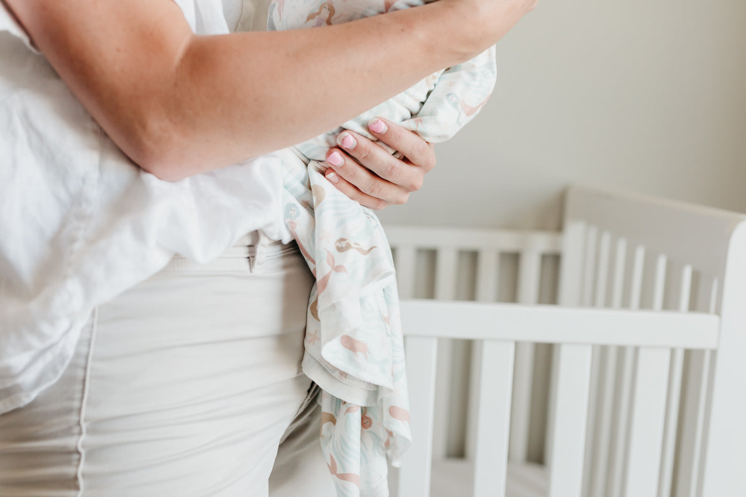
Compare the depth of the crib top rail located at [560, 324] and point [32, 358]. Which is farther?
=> crib top rail located at [560, 324]
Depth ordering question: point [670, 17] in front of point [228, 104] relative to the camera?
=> No.
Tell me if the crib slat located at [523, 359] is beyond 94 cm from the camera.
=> Yes.
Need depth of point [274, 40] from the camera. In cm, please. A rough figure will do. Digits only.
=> 83
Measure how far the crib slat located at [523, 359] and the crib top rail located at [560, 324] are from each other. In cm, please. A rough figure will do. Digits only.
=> 86
